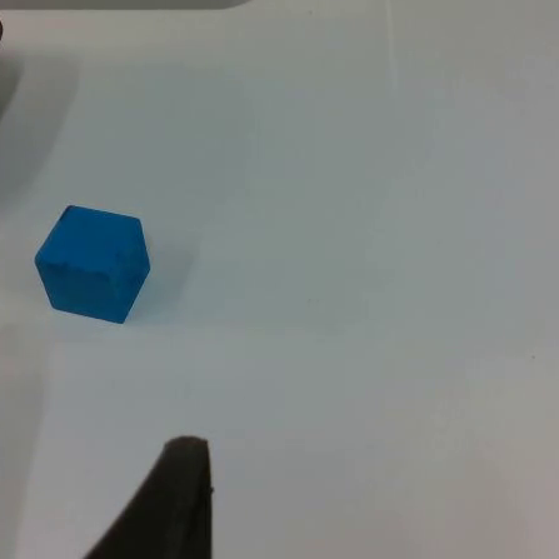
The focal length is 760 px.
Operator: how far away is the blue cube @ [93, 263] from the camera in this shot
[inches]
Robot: Depth: 17.7 in.
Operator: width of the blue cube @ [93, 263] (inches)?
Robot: Close to 2.8 in.
